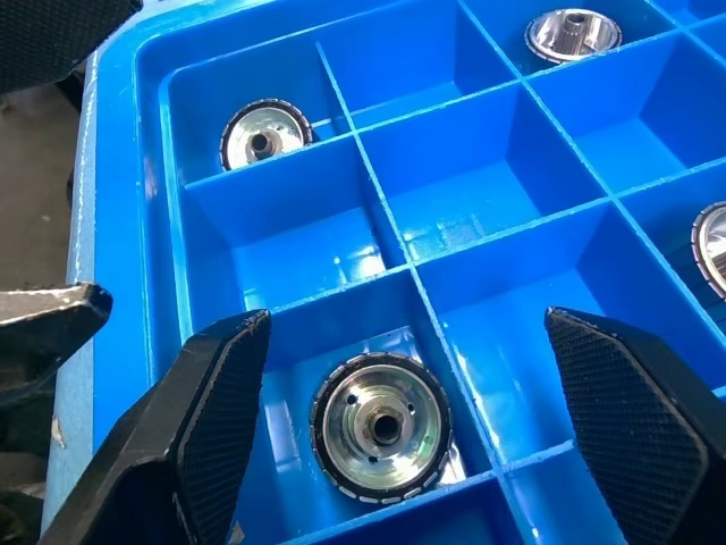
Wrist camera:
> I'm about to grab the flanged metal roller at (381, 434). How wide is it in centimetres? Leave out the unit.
3.5
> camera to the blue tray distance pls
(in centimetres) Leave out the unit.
16.3
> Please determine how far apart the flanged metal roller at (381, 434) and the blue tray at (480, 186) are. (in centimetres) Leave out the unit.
9.7
